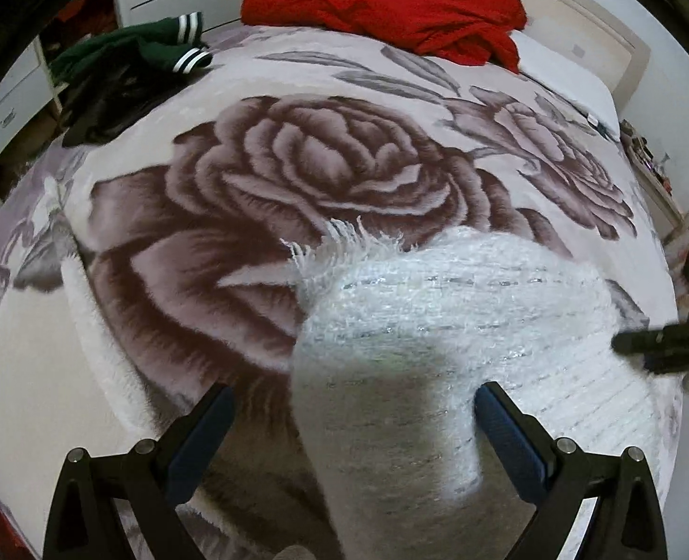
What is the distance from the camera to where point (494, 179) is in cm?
32.4

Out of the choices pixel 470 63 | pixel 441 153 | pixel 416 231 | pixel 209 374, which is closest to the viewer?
pixel 209 374

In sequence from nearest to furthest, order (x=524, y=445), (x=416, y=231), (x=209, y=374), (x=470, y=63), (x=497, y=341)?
(x=524, y=445) → (x=497, y=341) → (x=209, y=374) → (x=416, y=231) → (x=470, y=63)

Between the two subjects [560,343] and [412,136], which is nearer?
[560,343]

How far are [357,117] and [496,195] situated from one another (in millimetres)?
200

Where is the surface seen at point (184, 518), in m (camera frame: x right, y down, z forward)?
(-0.111, 0.156, 0.121)

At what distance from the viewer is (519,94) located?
0.540 meters

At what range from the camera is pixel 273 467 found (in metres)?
0.152

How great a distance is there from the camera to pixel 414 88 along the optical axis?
426 mm

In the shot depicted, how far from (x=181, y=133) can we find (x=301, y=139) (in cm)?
16.1

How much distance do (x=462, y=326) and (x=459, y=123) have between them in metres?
0.398

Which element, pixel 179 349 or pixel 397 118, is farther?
pixel 397 118

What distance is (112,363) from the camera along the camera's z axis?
0.535 feet

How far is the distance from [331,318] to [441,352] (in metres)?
0.050

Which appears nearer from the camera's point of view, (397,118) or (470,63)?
(397,118)

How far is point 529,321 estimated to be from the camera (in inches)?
5.07

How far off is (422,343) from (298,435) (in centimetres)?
10.7

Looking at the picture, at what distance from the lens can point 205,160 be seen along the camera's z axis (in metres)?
0.267

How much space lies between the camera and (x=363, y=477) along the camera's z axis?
98 millimetres

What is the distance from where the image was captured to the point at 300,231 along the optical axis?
238 millimetres

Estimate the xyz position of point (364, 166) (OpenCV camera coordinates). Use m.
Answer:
(0.020, -0.120, 0.289)

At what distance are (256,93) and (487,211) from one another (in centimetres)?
35.4

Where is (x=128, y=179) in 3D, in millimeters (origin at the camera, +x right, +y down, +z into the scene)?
(-248, -120, 251)
